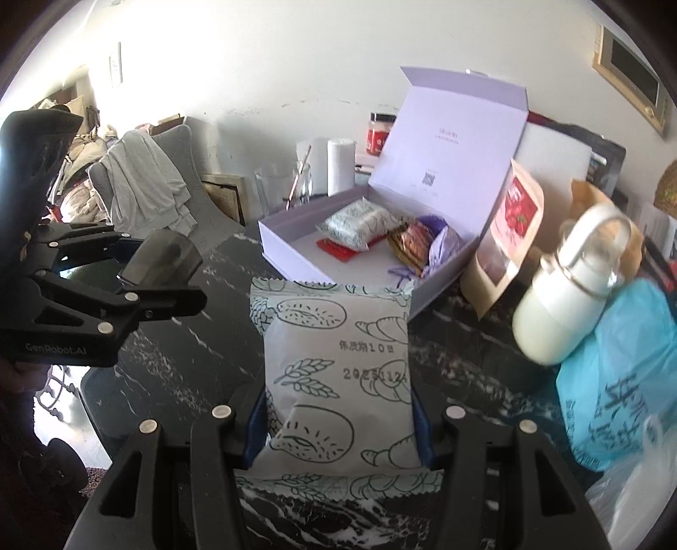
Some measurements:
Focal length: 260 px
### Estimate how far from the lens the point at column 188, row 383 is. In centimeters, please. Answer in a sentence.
The point at column 188, row 383 is at a depth of 23.2cm.

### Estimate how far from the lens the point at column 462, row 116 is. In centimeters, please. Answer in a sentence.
The point at column 462, row 116 is at a depth of 30.7cm.

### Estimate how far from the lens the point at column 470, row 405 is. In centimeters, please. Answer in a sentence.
The point at column 470, row 405 is at a depth of 21.5cm.

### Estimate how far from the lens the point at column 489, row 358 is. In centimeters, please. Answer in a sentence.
The point at column 489, row 358 is at a depth of 25.2cm.

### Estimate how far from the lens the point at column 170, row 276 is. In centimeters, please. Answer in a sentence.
The point at column 170, row 276 is at a depth of 12.7cm.

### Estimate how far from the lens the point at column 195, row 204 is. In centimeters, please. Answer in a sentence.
The point at column 195, row 204 is at a depth of 85.8cm.

